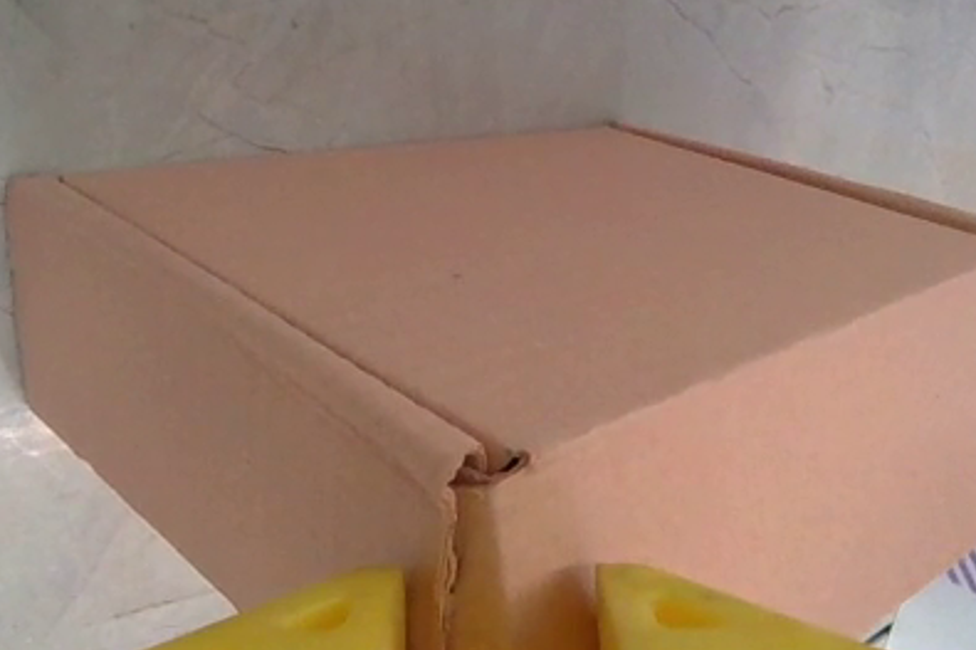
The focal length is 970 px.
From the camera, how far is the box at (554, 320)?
11.9 centimetres
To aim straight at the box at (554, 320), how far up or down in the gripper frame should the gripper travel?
up 1.2 centimetres
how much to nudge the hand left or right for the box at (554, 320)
right 0.7 centimetres
